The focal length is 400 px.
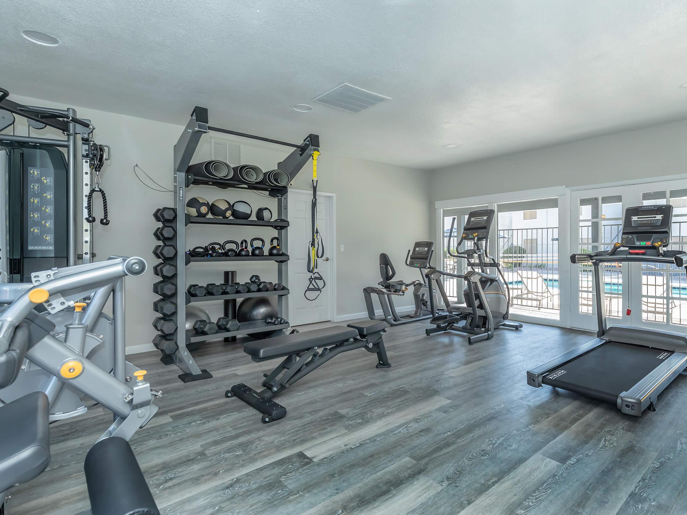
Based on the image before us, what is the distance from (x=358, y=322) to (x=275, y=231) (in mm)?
1754

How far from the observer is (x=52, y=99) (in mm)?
3925

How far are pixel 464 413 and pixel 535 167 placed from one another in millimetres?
4296

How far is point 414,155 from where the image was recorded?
20.0 ft

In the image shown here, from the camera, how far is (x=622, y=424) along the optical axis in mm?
2497

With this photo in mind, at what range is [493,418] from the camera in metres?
2.61

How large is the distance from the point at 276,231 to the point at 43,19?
330 centimetres

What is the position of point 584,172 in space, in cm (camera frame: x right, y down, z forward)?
(322, -113, 519)

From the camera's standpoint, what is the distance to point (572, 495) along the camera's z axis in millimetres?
1802

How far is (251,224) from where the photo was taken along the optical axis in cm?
449

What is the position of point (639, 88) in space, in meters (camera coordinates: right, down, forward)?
(2.66, -1.52, 3.48)

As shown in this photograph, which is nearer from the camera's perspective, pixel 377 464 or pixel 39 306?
pixel 377 464

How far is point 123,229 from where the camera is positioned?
4.36m

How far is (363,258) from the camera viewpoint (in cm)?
644

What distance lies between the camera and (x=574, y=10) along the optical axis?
2.37m

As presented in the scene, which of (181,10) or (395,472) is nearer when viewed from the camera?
(395,472)

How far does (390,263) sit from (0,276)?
4256 mm

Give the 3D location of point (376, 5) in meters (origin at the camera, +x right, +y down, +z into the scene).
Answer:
(0.20, -1.49, 2.36)

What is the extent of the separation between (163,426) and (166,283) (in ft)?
5.56

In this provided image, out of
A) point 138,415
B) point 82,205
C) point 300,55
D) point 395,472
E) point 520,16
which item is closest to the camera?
point 138,415

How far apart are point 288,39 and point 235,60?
1.81ft

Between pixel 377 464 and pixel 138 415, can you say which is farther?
pixel 377 464

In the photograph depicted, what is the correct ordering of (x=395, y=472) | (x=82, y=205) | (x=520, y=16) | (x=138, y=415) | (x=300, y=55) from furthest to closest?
(x=82, y=205), (x=300, y=55), (x=520, y=16), (x=395, y=472), (x=138, y=415)
